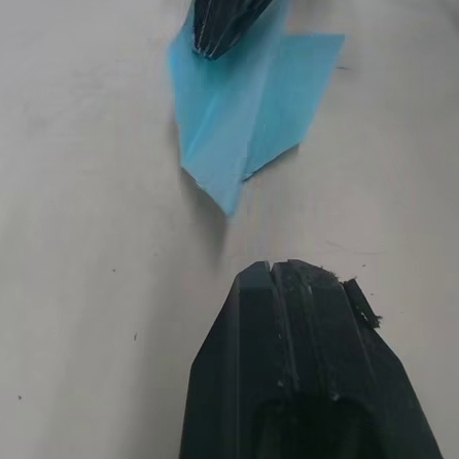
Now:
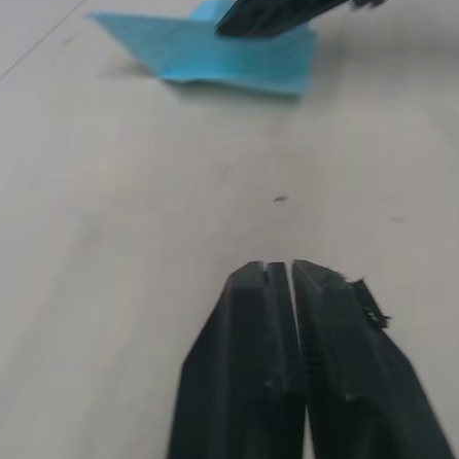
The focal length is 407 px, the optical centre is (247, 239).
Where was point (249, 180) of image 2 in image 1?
hidden
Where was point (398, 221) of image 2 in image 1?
[382, 109]
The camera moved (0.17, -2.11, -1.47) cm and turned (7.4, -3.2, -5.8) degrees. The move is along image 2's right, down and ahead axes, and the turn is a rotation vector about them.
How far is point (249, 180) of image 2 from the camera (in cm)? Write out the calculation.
Match in image 1: hidden, so can't triangulate
Depth ~ 23.9 cm
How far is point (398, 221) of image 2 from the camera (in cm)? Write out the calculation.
Match in image 1: (382, 109)
Lens distortion: small
With the camera's turn undone = (382, 109) rotated by (-7.4, 3.2, 5.8) degrees = (413, 178)
Disparity in y = 178 - 221 = -43 px
Pixels from centre = 178 - 239 = -61 px
Depth = (focal length * move down - pixels from centre * move ahead) / disparity = (407 * (-2.11) - (-61) * (-1.47)) / (-43) = (-858.77 - 89.67) / (-43) = -948.44 / (-43) = 22.1 cm
